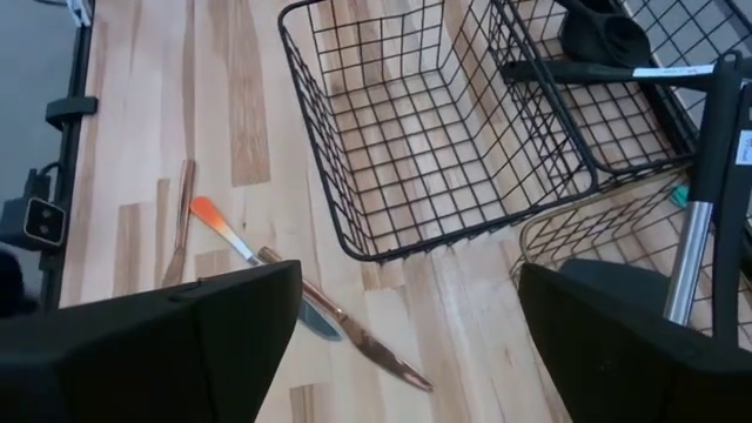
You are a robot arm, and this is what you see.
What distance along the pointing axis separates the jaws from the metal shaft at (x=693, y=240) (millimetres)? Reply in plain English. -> Measured along the approach axis, the fingertips are short of the metal shaft at (x=693, y=240) by 193 mm.
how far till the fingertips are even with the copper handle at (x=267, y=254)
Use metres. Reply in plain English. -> Along the tool axis, the copper handle at (x=267, y=254) sits beyond the tool tip by 0.280 m.
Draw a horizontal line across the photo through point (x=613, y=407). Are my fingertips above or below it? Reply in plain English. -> In the photo, the fingertips are above point (x=613, y=407).
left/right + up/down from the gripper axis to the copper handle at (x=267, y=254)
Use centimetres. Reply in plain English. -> In the end effector's frame, pointing the fingers straight at the copper handle at (x=267, y=254) calls for a shift of 13.1 cm to the left and 13.3 cm down.
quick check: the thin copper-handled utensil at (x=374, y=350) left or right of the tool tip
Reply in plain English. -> Relative to the end effector, the thin copper-handled utensil at (x=374, y=350) falls on the left.
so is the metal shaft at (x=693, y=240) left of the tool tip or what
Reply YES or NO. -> NO
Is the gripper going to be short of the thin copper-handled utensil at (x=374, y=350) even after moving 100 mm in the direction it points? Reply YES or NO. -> YES
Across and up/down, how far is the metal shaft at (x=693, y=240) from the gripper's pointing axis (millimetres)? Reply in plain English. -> The in-plane displacement from the gripper axis to the metal shaft at (x=693, y=240) amounts to 254 mm to the right and 76 mm down.
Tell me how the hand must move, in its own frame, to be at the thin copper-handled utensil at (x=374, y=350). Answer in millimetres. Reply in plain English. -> The TCP reaches the thin copper-handled utensil at (x=374, y=350) after a tool-frame translation of 14 mm to the left, 208 mm down and 215 mm forward.
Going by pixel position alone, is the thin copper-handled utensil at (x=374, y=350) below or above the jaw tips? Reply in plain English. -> The thin copper-handled utensil at (x=374, y=350) appears below the jaw tips in the image.
